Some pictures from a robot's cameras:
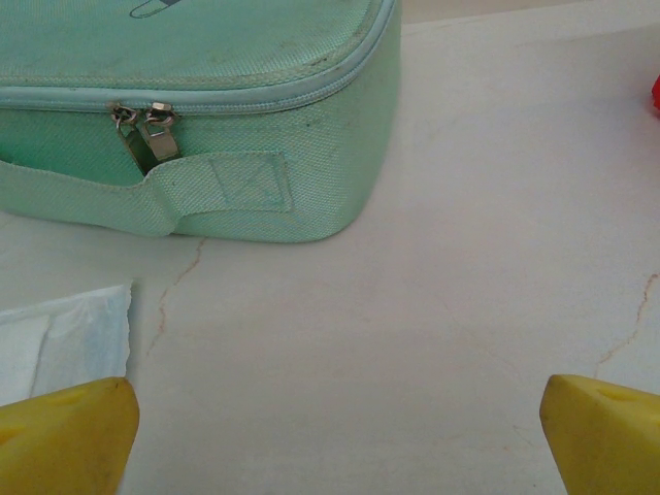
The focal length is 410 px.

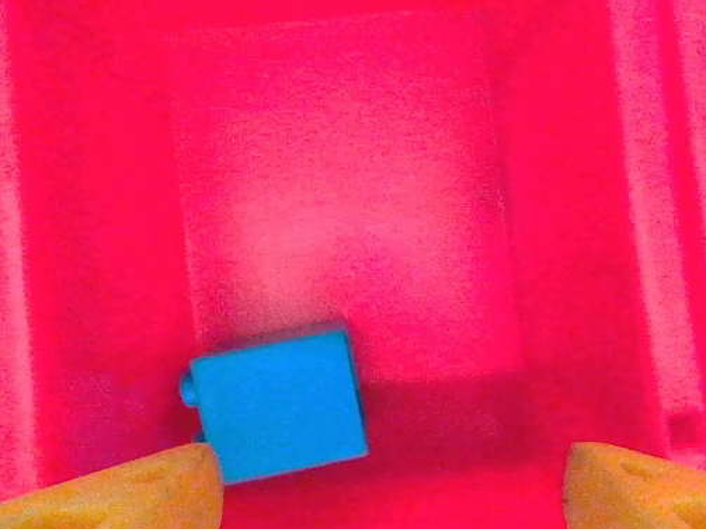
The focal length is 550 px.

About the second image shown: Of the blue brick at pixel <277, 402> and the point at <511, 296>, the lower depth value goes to the blue brick at pixel <277, 402>.
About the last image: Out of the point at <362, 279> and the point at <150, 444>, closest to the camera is the point at <150, 444>.
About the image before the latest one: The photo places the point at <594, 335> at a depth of 6.3 inches.
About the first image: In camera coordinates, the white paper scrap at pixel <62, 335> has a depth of 7.3 inches.
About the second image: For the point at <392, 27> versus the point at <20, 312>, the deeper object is the point at <392, 27>.
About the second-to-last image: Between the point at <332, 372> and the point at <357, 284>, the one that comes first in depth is the point at <332, 372>.
